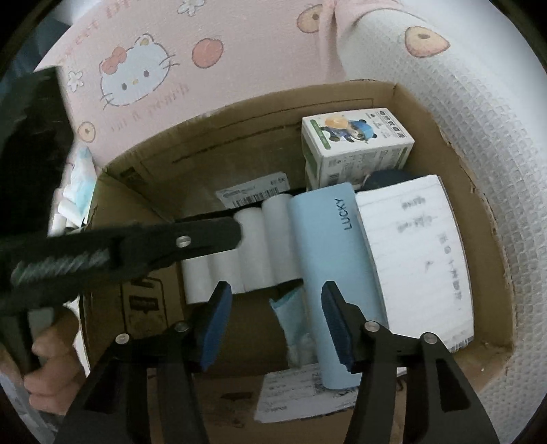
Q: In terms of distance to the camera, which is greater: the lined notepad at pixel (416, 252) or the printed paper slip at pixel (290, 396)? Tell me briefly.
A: Looks like the printed paper slip.
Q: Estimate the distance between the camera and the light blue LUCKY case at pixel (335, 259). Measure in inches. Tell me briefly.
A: I'd say 5.6 inches.
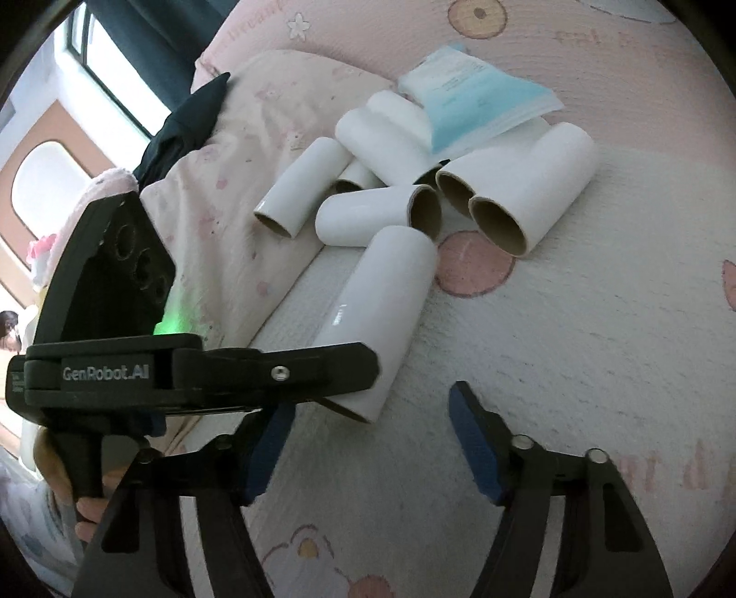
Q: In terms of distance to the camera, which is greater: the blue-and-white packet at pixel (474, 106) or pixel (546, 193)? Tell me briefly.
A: Looks like the blue-and-white packet at pixel (474, 106).
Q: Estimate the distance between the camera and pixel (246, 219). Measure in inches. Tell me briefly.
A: I'd say 9.1 inches.
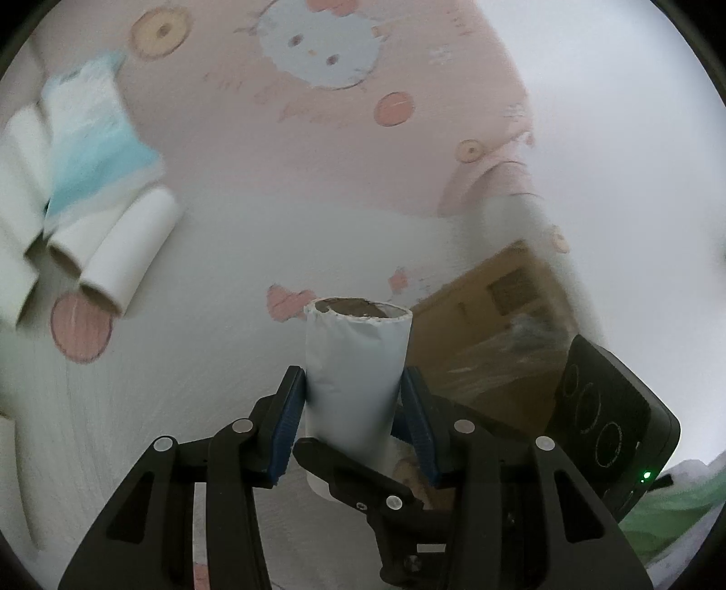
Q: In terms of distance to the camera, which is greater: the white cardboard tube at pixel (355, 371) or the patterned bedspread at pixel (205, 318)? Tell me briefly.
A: Looks like the patterned bedspread.
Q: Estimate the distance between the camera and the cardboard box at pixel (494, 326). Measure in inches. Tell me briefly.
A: I'd say 8.1 inches.
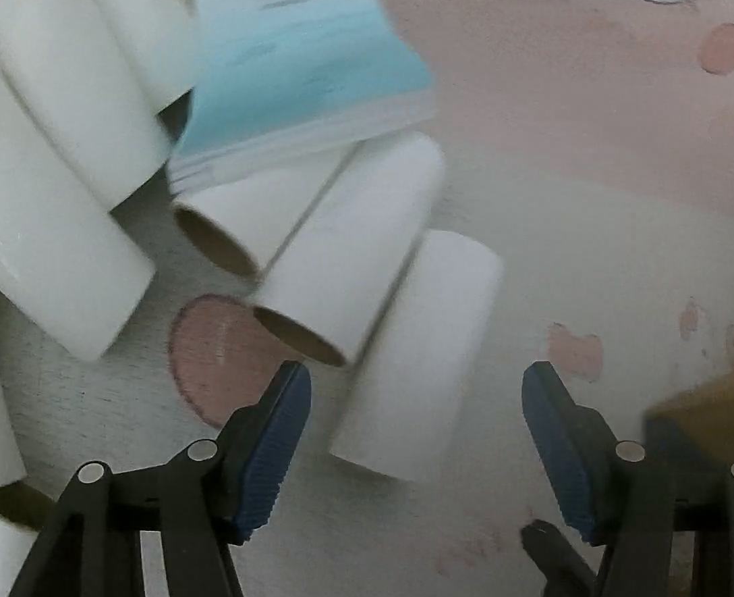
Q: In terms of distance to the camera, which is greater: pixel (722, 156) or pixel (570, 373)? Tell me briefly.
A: Looks like pixel (722, 156).
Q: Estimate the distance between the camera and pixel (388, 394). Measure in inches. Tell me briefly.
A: I'd say 5.9 inches.
